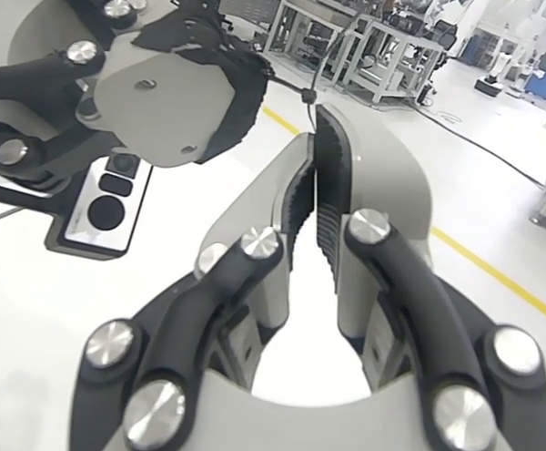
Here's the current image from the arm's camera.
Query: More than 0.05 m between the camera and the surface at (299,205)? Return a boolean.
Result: True
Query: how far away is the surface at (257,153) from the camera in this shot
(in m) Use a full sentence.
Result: The surface at (257,153) appears at a camera distance of 2.37 m.
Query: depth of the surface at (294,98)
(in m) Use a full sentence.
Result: In camera coordinates, the surface at (294,98) has a depth of 3.32 m.
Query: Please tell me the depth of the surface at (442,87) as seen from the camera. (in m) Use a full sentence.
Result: From the viewpoint of this photo, the surface at (442,87) is 5.49 m away.
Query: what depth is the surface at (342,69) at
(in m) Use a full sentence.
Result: From the lens, the surface at (342,69) is about 4.11 m away.
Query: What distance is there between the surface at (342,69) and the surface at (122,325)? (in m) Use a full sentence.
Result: The Euclidean distance from the surface at (342,69) to the surface at (122,325) measures 4.45 m.
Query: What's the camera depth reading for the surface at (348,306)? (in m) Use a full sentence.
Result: The photo places the surface at (348,306) at a depth of 0.10 m.
